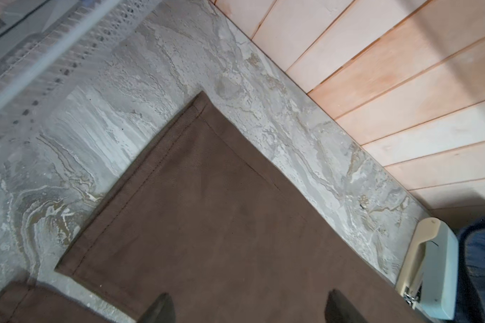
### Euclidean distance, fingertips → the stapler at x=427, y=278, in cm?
The stapler at x=427, y=278 sits 39.0 centimetres from the gripper's fingertips.

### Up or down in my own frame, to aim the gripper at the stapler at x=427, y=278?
In the gripper frame, the vertical direction toward the stapler at x=427, y=278 is down.

